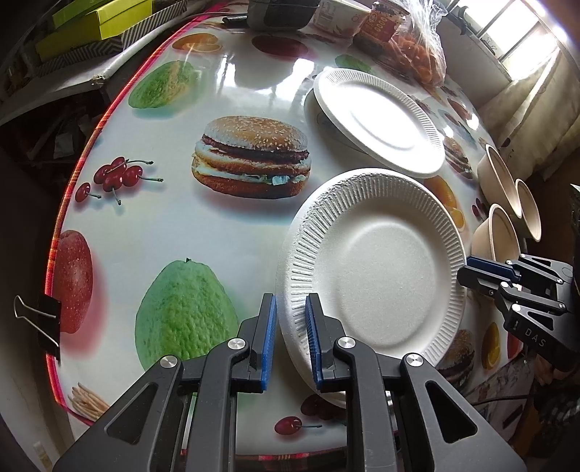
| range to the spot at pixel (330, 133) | 19 centimetres. |
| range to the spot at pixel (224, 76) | 18 centimetres. |
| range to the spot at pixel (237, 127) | 17 centimetres. |
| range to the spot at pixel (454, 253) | 16 centimetres. |
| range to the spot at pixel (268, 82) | 19 centimetres. |
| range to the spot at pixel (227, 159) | 16 centimetres. |
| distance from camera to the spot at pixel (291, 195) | 17 centimetres. |
